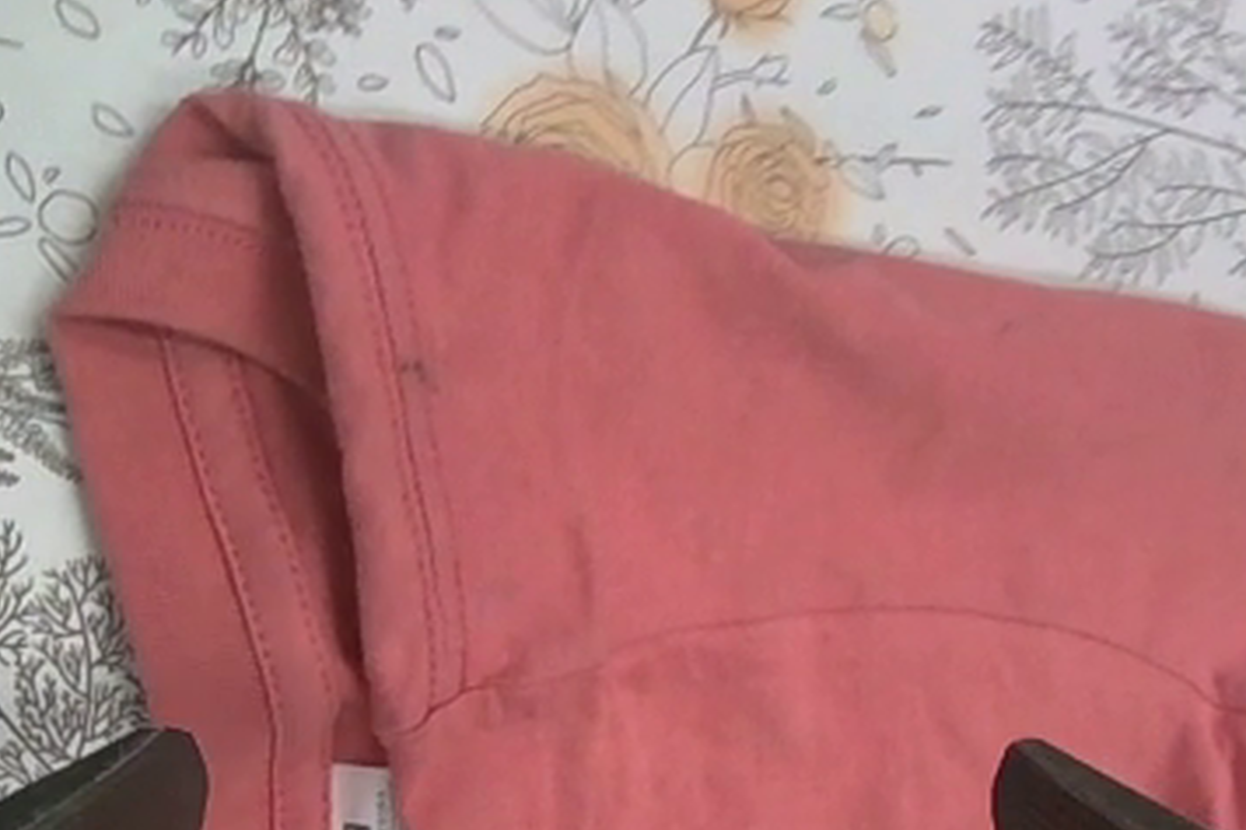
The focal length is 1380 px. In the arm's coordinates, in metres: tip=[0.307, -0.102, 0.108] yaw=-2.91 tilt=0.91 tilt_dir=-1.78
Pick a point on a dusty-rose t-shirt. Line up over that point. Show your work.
Dusty-rose t-shirt: pixel (677, 537)
Where the gripper would land: (349, 681)
Error right in the picture ≈ 0.062 m
Error up in the picture ≈ 0.022 m
Picture right, in the arm's axes = (cos(yaw), sin(yaw)) = (cos(-2.91), sin(-2.91)) = (-0.973, -0.230)
Picture up, in the arm's axes = (-sin(yaw), cos(yaw)) = (0.230, -0.973)
Move = error right × picture right + error up × picture up = 0.062 × (-0.973, -0.230) + 0.022 × (0.230, -0.973) = (-0.055, -0.036) m
New position = tip + move = (0.307, -0.102) + (-0.055, -0.036) = (0.252, -0.138) m
Length of the move = √((-0.055)² + (-0.036)²) = 0.066 m
Lined up before moving (within 0.02 m)? 0.066 ≥ 0.02, so no
